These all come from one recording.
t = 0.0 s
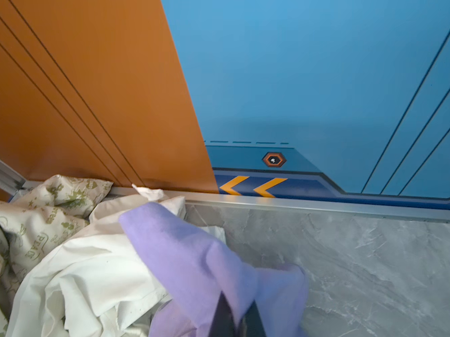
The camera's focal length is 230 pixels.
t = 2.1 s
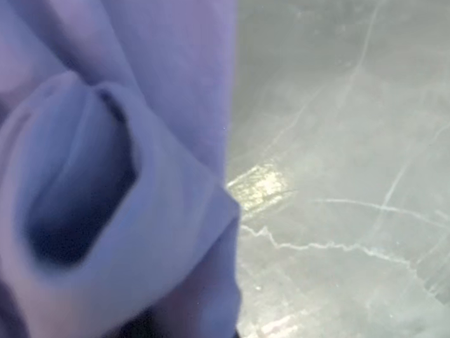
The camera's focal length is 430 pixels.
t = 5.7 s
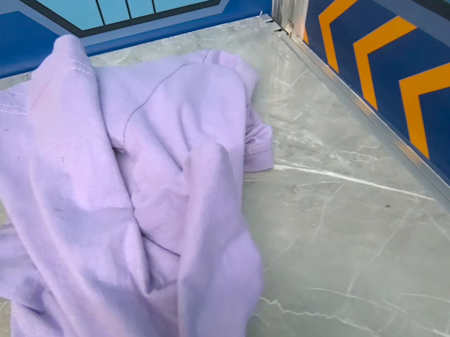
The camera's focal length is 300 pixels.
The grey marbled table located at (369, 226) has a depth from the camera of 221 mm.
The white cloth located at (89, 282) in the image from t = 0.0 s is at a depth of 389 mm.
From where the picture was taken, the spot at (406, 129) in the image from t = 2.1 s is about 167 mm away.
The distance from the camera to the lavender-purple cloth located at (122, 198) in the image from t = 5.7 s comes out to 194 mm.
